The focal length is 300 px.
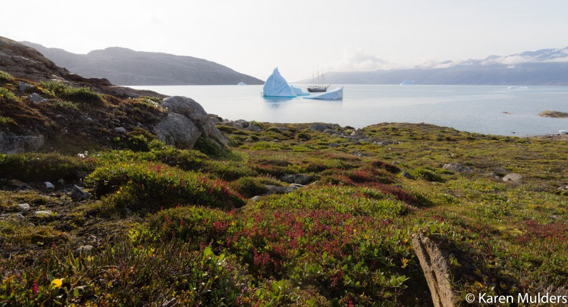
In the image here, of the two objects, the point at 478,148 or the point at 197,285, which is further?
the point at 478,148

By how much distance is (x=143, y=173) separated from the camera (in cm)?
991

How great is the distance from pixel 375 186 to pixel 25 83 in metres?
22.3

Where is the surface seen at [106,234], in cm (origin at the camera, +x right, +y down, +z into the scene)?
(-409, 185, 685)

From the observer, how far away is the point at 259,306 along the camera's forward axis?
450 cm

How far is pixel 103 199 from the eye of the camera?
8648 mm

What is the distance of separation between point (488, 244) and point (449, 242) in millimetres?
2138

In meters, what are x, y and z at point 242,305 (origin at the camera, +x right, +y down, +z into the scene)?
(-0.63, 2.31, 4.52)

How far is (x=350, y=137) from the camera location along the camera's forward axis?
60062 mm

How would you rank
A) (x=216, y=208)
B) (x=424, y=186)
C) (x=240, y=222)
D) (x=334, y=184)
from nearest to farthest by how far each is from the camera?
(x=240, y=222) → (x=216, y=208) → (x=334, y=184) → (x=424, y=186)

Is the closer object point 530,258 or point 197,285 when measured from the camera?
point 197,285

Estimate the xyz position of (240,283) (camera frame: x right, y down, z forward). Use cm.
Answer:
(-75, 222, 507)

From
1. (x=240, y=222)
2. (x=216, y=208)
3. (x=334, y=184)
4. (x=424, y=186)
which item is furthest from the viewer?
(x=424, y=186)

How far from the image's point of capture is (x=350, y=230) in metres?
8.31

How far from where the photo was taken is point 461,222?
10875mm

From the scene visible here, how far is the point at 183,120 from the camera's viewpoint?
2261 cm

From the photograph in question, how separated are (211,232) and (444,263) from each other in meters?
5.24

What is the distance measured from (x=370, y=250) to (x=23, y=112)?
55.4 feet

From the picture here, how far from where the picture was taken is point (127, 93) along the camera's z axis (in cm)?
2683

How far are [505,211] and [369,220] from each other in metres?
9.27

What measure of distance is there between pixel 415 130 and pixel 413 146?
27189 mm

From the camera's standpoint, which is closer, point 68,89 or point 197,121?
point 68,89

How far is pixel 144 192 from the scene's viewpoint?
9.35 m
